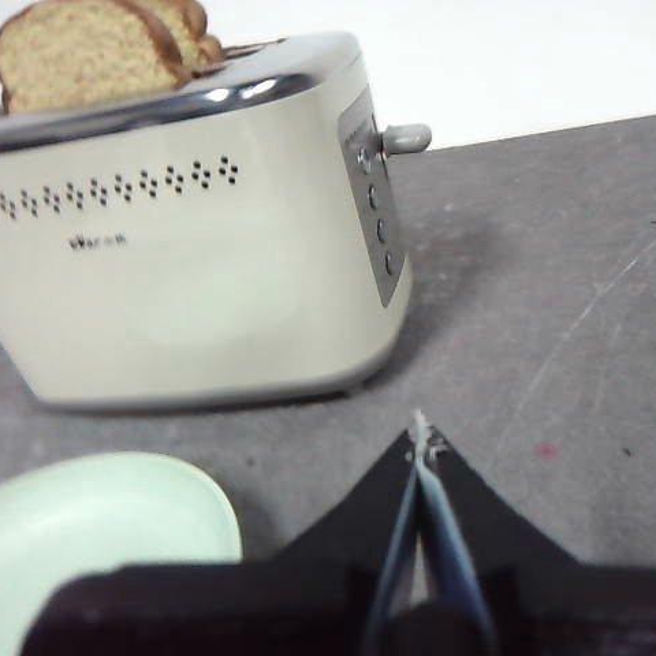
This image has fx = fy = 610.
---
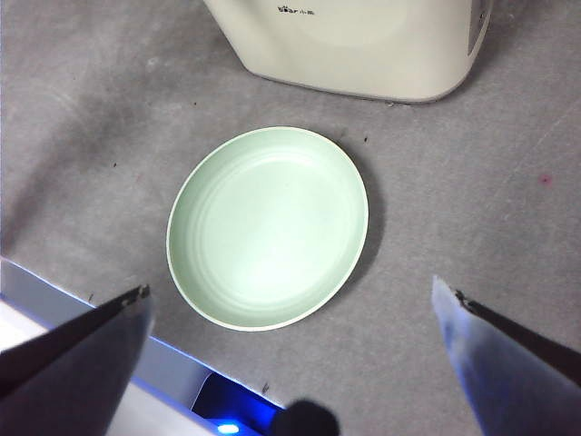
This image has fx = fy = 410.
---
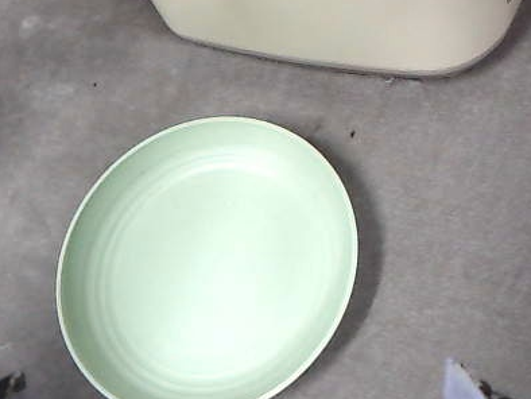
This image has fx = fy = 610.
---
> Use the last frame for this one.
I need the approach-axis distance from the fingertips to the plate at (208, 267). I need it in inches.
9.7 inches
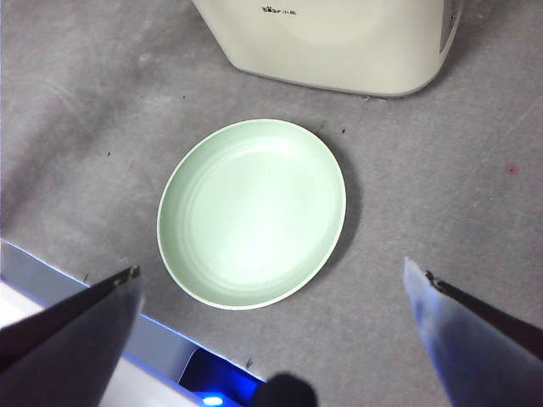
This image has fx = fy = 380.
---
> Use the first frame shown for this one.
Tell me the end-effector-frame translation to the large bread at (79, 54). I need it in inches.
Left by 6.9 inches, up by 3.4 inches, forward by 9.1 inches
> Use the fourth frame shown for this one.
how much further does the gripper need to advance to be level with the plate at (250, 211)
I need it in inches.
9.7 inches
